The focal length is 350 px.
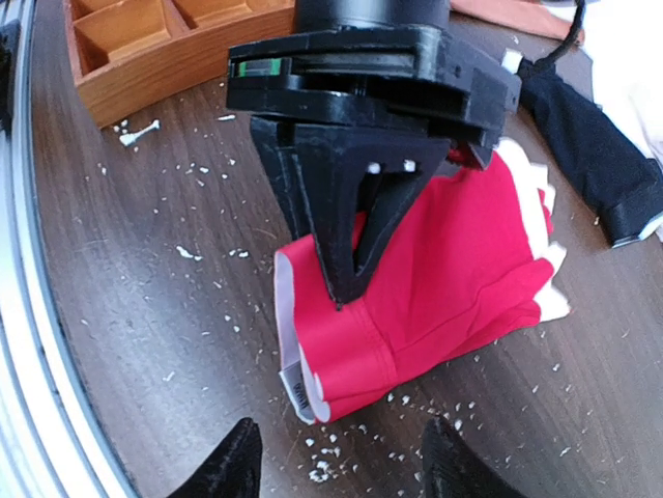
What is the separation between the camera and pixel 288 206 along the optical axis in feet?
0.461

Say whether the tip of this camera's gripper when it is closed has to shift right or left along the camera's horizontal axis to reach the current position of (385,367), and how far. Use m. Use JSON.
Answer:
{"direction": "right", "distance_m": 0.019}

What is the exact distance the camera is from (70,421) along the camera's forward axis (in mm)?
151

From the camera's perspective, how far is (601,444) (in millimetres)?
197

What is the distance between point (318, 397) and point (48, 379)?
0.172m

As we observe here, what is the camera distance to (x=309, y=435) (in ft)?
0.580

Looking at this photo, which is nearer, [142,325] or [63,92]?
[142,325]

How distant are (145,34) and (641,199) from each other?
47.3cm

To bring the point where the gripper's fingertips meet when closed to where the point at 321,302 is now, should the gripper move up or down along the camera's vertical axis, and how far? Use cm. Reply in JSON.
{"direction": "up", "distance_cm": 3.2}

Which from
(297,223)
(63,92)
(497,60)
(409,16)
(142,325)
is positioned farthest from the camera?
(497,60)

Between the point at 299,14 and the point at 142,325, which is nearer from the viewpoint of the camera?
the point at 299,14

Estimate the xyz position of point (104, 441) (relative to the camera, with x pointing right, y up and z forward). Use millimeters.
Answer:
(-135, -113, 152)

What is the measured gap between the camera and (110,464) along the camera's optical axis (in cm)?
14.8

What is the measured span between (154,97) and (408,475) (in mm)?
312

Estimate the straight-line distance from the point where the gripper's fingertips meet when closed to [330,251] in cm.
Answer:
6.2

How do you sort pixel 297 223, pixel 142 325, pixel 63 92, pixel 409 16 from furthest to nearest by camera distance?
1. pixel 63 92
2. pixel 142 325
3. pixel 297 223
4. pixel 409 16

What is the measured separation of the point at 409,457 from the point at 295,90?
0.198m

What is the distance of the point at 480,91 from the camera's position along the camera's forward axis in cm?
8.8

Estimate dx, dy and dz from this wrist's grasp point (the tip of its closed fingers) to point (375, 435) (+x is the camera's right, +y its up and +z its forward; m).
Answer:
(0.021, -0.054, 0.090)

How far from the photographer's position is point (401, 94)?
0.319ft

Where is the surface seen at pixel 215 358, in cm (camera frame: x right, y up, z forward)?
(-6.7, -6.3, 18.3)

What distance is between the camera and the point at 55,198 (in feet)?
0.639

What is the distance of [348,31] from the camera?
80mm

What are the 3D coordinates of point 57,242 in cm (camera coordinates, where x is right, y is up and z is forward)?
(-18.7, 0.3, 18.6)

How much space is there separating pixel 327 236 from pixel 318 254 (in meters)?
0.012

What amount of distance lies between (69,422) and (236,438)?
0.163m
